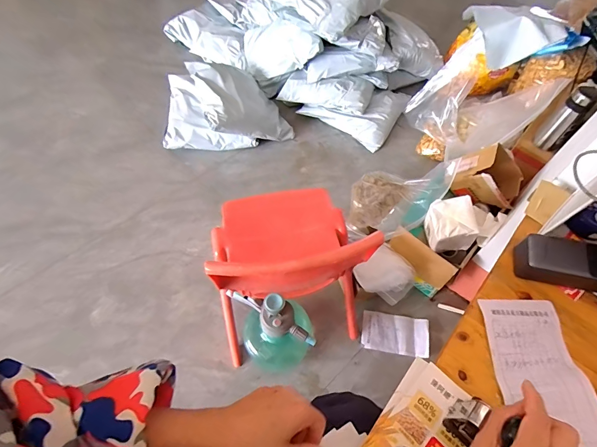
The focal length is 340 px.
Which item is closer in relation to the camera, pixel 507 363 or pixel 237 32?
pixel 507 363

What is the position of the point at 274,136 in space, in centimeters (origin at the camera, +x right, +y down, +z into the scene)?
(-8.1, -30.2, 119.2)

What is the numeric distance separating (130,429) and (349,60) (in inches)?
46.94

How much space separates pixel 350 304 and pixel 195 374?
429 millimetres

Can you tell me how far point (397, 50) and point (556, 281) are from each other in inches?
41.59

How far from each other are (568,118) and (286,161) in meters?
0.824

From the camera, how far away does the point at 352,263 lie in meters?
0.663

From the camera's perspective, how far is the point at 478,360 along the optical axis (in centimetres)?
42.7

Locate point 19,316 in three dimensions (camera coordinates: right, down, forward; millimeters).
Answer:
(-737, 246, 945)

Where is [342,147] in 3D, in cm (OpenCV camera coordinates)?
(15.9, -27.7, 124.0)

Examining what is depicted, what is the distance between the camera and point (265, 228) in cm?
81.4

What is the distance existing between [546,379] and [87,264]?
1.132 m

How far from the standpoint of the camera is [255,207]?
0.833 metres

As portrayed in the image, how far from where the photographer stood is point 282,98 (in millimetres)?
1222

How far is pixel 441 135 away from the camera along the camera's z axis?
1.189m

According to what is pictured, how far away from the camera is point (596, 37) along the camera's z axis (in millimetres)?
1063

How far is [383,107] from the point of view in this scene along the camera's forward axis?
1225mm

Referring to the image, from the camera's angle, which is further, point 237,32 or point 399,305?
point 237,32

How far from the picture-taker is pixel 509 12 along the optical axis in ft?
3.797

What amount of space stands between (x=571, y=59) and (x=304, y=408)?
136.9 cm

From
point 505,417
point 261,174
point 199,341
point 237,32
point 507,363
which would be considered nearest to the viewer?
point 505,417

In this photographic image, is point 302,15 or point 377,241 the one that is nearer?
point 377,241

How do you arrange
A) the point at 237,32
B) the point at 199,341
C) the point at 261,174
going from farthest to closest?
1. the point at 237,32
2. the point at 261,174
3. the point at 199,341
